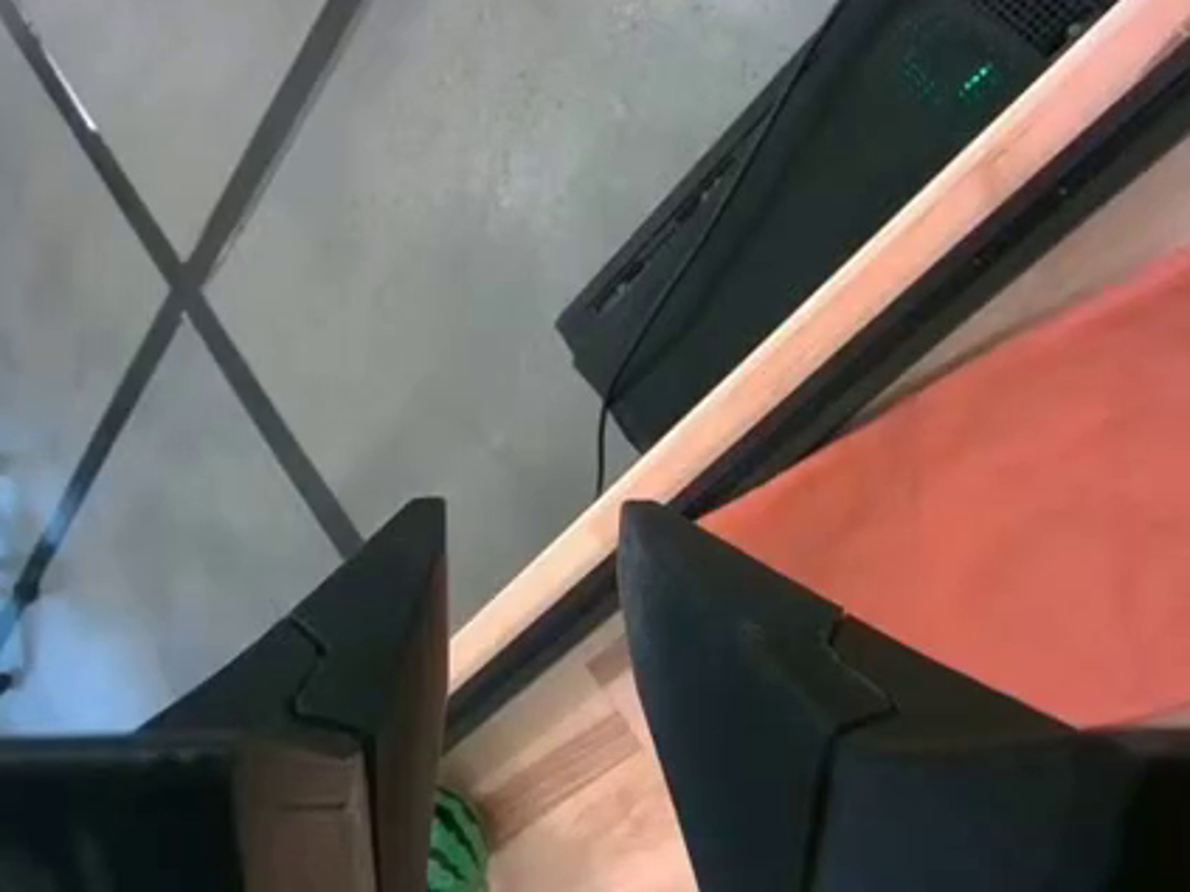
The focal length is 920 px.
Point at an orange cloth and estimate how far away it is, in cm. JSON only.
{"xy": [1087, 521], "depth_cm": 29.4}
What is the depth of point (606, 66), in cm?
133.8
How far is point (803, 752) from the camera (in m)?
0.064
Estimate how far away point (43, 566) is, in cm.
252.5
